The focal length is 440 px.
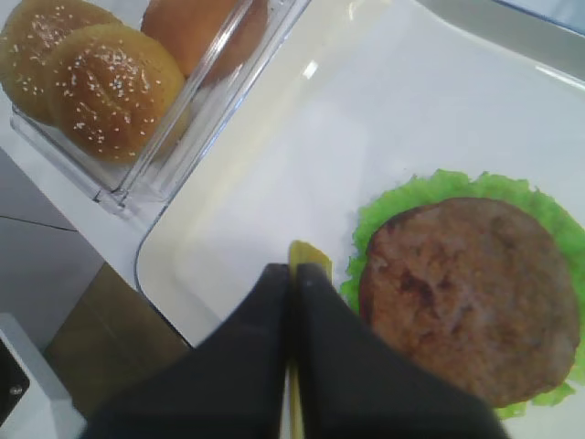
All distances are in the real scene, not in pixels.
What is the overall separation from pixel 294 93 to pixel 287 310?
0.723 feet

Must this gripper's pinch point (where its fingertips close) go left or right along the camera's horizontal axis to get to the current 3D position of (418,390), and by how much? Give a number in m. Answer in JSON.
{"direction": "right", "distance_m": 0.017}

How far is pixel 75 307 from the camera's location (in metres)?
1.51

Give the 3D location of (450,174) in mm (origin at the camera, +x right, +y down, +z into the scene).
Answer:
(80, -16, 230)

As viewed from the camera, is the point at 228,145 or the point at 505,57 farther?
the point at 228,145

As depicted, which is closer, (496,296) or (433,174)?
(496,296)

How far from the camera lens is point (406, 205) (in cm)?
23.4

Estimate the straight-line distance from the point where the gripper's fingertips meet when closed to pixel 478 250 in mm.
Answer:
109

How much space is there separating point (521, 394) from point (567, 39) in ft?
0.56

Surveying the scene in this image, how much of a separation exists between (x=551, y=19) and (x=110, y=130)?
0.863 ft

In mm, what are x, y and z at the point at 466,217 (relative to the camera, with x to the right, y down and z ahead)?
(77, 5, 201)

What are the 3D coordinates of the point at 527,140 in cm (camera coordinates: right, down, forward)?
(12.3, -3.5, 23.9)

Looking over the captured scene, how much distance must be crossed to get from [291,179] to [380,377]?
22.5cm

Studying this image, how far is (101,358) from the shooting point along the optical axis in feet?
4.68

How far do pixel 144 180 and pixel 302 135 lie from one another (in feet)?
0.39

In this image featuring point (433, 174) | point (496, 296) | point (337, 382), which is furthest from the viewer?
point (433, 174)

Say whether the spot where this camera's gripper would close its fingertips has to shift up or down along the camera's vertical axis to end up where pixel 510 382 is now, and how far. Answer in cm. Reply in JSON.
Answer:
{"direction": "down", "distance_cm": 4.7}

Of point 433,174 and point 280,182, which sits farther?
point 280,182

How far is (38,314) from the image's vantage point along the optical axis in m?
1.38

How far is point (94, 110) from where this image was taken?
0.950 ft

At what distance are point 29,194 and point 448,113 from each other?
116.7cm

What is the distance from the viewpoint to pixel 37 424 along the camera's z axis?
38.2 centimetres

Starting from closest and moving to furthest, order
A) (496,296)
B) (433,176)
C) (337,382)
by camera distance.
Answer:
1. (337,382)
2. (496,296)
3. (433,176)

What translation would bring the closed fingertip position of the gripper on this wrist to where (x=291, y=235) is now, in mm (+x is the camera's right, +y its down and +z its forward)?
(-2, -7, 155)

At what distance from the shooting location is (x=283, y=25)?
30.3 centimetres

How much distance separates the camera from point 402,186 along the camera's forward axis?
0.780 feet

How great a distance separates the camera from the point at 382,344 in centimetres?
7.8
